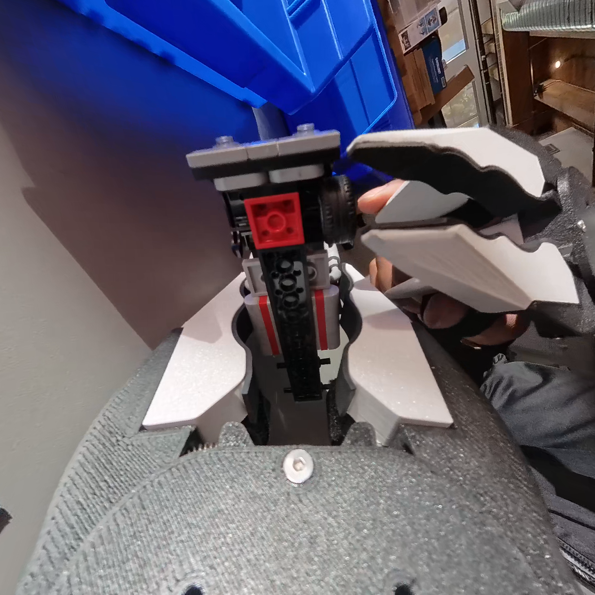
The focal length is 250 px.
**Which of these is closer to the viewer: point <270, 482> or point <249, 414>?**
Point <270, 482>.

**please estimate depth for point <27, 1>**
3.9in.

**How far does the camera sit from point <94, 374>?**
3.5in.

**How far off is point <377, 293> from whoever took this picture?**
4.4in.

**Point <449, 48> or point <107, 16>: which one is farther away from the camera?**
Point <449, 48>.

